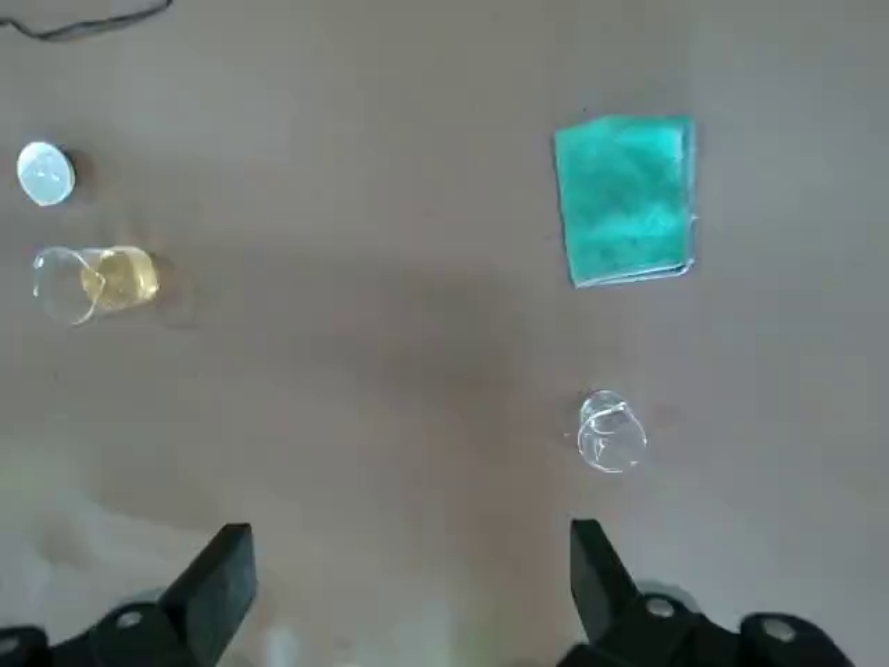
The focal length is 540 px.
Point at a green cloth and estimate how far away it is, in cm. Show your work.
Position in the image: (625, 202)
Opposite edges: (620, 115), (639, 280)
Span in the image = √((639 - 620)² + (280 - 115)²) = 166 px
True span ≈ 14.8 cm
Distance = focal length × true span / span in the image = 540 × 14.8 / 166 = 48.1 cm
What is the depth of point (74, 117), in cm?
60.3
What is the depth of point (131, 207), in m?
0.613
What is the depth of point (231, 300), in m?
0.613
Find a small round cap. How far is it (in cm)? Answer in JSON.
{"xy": [46, 174], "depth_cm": 60.6}
